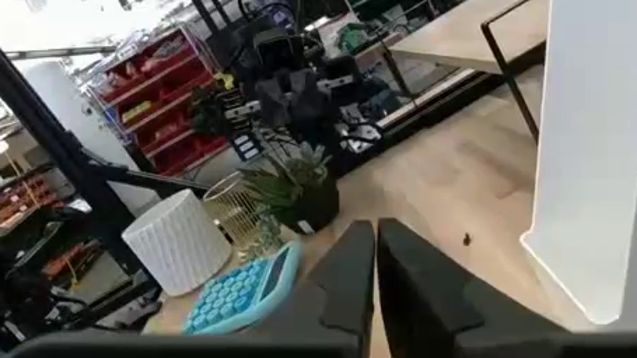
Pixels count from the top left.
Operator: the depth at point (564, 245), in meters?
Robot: Looks like 0.256 meters.
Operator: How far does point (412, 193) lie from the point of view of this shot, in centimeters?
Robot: Looks like 55.6 centimeters.
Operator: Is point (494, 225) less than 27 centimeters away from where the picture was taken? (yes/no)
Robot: no
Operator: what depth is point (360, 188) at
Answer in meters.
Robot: That's 0.666 meters.
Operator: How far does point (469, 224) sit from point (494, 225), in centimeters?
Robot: Approximately 2.9 centimeters.
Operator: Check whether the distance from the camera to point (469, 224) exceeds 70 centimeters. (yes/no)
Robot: no
